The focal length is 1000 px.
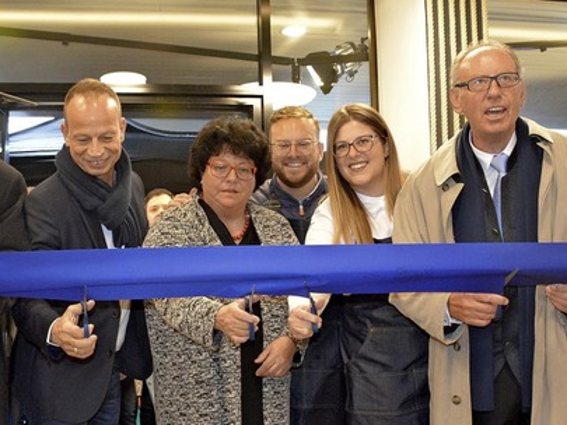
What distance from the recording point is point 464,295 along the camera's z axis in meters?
2.54

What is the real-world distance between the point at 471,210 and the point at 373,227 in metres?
0.39

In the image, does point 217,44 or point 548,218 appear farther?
point 217,44

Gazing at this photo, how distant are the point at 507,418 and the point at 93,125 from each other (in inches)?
57.1

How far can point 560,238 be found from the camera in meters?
2.66

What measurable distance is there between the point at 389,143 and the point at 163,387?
3.48ft

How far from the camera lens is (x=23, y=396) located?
2781 millimetres

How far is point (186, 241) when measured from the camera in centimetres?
293

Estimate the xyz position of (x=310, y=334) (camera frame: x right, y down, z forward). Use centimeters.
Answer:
(7, 31, 256)

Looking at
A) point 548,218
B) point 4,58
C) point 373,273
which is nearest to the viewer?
point 373,273

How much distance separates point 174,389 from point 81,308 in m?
0.56

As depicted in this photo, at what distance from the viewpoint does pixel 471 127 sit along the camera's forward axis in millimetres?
2955

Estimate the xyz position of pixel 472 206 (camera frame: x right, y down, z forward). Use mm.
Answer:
(524, -17, 2797)

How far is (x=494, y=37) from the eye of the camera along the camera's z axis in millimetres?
6581

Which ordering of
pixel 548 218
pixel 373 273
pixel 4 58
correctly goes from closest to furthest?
pixel 373 273
pixel 548 218
pixel 4 58

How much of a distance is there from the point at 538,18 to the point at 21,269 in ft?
17.4

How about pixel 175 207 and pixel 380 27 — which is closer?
pixel 175 207

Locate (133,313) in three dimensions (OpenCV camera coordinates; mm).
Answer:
(-461, 312, 3049)

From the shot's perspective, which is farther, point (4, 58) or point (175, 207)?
point (4, 58)

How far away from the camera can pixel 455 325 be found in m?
2.66

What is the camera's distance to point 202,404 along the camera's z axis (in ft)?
9.16

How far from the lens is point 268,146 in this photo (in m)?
3.09

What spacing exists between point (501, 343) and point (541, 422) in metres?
0.26
